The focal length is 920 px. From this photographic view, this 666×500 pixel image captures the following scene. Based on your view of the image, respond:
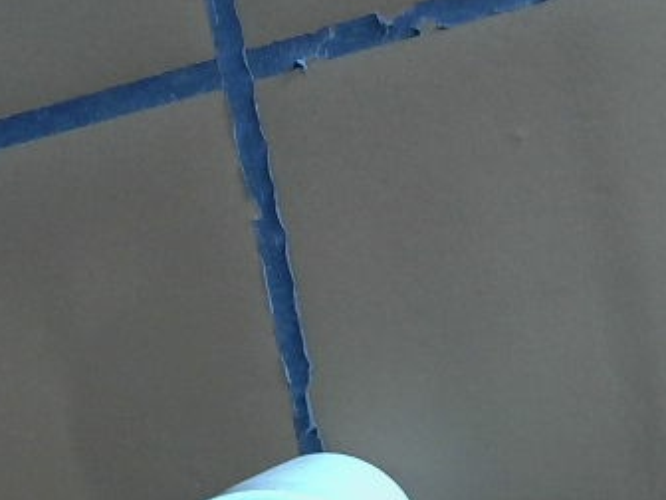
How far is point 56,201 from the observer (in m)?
0.302

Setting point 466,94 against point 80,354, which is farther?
point 80,354

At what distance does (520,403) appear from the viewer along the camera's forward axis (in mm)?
278

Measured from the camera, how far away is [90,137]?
30.0 cm

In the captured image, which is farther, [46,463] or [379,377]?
[46,463]

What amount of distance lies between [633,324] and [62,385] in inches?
7.20

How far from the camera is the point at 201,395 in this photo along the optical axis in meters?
0.295

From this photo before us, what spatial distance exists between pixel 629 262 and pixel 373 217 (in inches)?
2.98

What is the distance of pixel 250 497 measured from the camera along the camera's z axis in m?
0.217

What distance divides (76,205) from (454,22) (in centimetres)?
13.4

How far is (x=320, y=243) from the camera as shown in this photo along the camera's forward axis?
287mm

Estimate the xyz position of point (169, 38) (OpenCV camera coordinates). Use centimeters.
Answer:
(-5.3, -6.8, 29.4)

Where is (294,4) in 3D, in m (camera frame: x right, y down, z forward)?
(-0.012, -0.076, 0.287)

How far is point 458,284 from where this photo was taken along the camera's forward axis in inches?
11.04

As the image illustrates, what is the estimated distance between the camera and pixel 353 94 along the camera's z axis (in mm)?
284

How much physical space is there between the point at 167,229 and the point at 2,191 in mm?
60

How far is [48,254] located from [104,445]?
0.219 feet

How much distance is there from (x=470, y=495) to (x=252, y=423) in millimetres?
71

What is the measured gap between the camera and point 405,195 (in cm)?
28.2

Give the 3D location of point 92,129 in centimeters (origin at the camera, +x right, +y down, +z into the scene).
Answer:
(-7.9, -4.0, 29.9)
